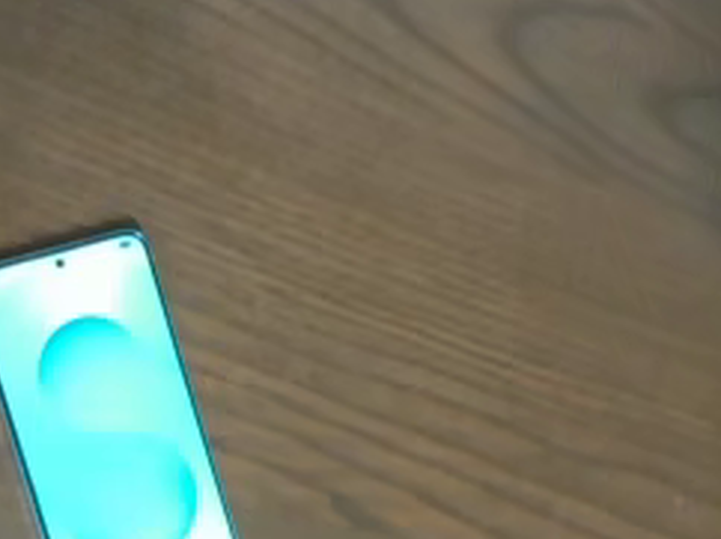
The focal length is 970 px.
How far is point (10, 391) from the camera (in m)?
0.34
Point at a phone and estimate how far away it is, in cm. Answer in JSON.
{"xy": [70, 305], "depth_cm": 34.9}
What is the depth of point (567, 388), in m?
0.47
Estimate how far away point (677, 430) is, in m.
0.50
